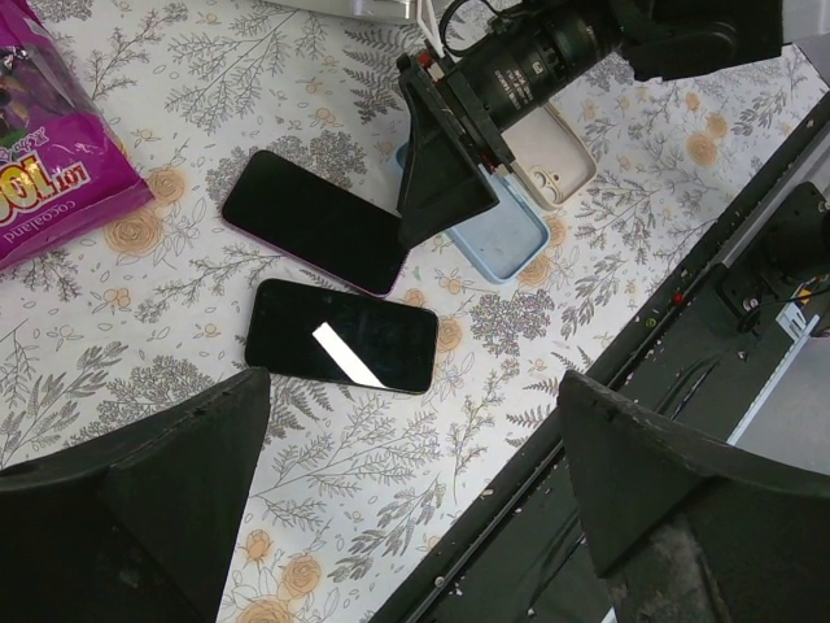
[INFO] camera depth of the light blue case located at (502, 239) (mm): 455
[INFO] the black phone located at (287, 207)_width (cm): 6.9
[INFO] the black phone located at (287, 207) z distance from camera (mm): 400
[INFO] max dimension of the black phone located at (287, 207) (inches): 5.7
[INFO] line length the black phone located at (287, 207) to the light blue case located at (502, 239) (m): 0.189
